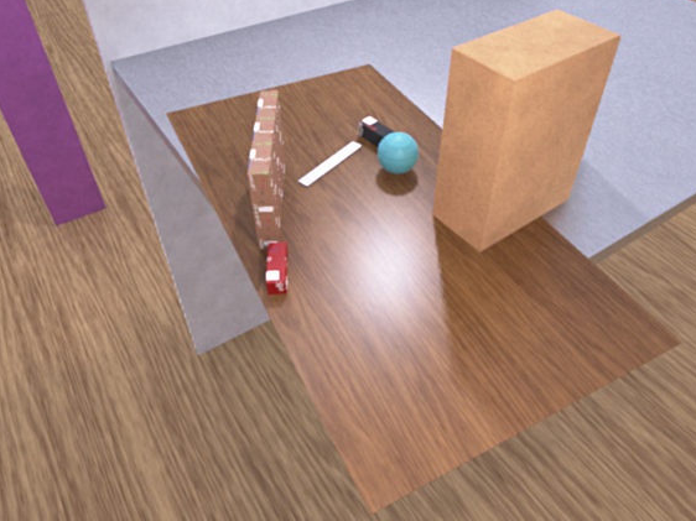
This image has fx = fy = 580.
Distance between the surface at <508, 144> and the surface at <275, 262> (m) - 0.285m
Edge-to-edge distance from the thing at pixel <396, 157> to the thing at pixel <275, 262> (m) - 0.188m
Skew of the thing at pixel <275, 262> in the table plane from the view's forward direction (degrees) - 3 degrees
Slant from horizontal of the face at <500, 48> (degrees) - 0 degrees
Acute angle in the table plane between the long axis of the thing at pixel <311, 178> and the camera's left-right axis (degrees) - 51 degrees
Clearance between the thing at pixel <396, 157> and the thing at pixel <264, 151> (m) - 0.130m
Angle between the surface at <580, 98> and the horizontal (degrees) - 90 degrees
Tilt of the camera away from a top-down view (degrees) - 44 degrees
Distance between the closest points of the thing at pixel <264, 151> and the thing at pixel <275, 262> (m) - 0.009m
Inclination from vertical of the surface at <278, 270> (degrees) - 90 degrees
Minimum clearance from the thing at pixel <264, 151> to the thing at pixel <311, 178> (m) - 0.020m
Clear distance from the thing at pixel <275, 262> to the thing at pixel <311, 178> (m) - 0.127m
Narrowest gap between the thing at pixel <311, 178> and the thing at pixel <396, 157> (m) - 0.049m
